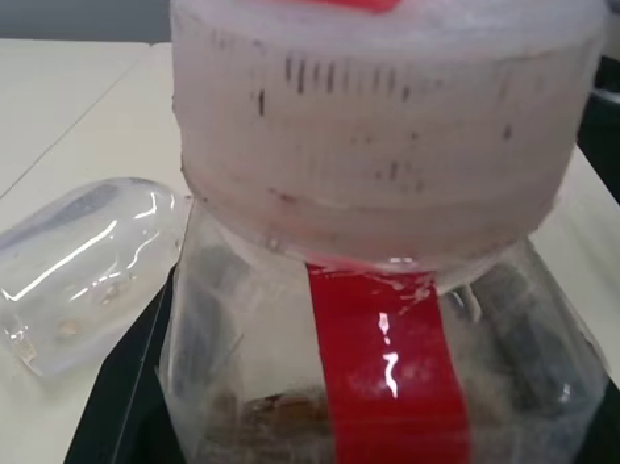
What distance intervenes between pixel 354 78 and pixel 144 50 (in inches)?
21.02

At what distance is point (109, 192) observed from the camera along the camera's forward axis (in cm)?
21.7

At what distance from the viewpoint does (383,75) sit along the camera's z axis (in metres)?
0.06

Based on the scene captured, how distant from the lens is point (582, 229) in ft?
0.97

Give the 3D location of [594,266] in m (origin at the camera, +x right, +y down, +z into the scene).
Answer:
(0.146, 0.018, 0.272)

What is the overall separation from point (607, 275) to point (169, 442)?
26.4 centimetres

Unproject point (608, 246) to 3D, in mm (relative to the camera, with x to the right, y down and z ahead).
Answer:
(161, 8, 285)

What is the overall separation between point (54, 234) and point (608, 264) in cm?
26.7

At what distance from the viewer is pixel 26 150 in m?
0.36

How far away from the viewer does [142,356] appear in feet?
0.22

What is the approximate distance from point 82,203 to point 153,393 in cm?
17.0

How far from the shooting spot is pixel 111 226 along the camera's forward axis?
0.688ft

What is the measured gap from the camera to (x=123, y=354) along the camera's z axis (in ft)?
0.23

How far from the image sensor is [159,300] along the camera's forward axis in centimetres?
7.1

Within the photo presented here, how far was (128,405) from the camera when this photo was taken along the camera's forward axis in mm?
61

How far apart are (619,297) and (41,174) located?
13.71 inches

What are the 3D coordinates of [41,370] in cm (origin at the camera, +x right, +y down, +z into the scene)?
(-10.6, 5.5, 20.0)

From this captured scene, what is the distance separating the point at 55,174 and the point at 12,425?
0.19 meters
